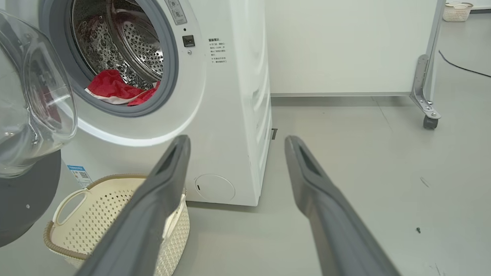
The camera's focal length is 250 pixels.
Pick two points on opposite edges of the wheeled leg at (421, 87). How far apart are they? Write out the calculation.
Real size: about 22.9 cm
Endpoints: (417, 63), (429, 128)
Size in the image = sqrt((429 - 417)^2 + (128 - 63)^2) = 66 px
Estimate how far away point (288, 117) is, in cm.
100.8
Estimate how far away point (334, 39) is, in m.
0.863
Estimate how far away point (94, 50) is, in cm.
63.1
